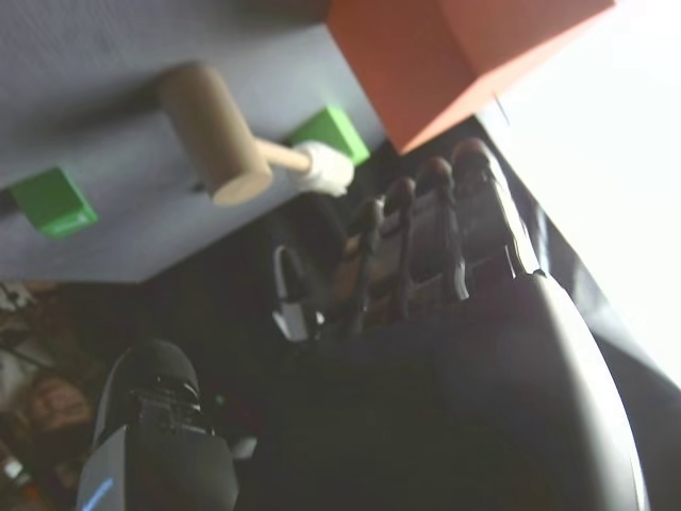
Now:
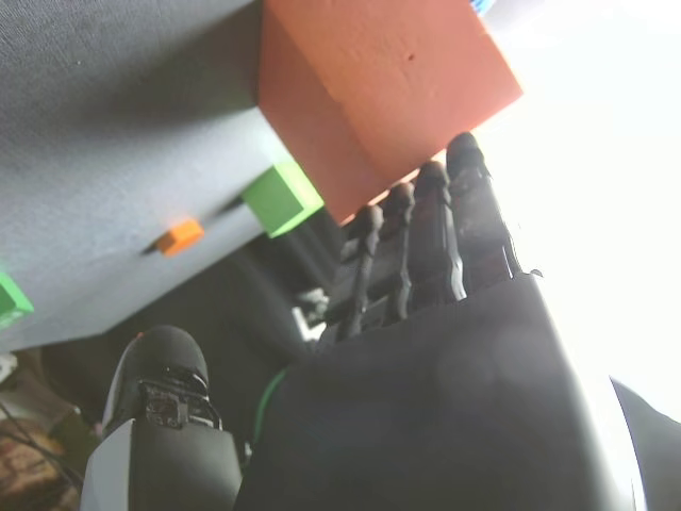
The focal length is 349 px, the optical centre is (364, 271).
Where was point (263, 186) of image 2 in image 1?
[316, 129]
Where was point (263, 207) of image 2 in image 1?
hidden
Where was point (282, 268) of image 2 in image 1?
[315, 231]
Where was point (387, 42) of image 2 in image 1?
out of view
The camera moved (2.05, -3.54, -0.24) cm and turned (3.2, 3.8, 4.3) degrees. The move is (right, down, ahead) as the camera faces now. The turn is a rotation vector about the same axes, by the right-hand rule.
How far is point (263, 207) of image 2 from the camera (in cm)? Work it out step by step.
In image 1: hidden, so can't triangulate
Depth by eye ≈ 42.3 cm
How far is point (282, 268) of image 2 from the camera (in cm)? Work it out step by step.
In image 1: (315, 231)
Lens distortion: small
Corrected for the turn = (315, 231) rotated by (-3.2, -3.8, -4.3) degrees = (289, 255)
Disparity in y = 255 − 268 = -13 px
Pixels from centre = 255 − 271 = -16 px
Depth = (focal length × move down − pixels from centre × move ahead) ÷ disparity = (349 × (-3.54) − (-16) × (-0.24)) ÷ (-13) = (-1235.46 − 3.84) ÷ (-13) = -1239.3 ÷ (-13) = 95.3 cm
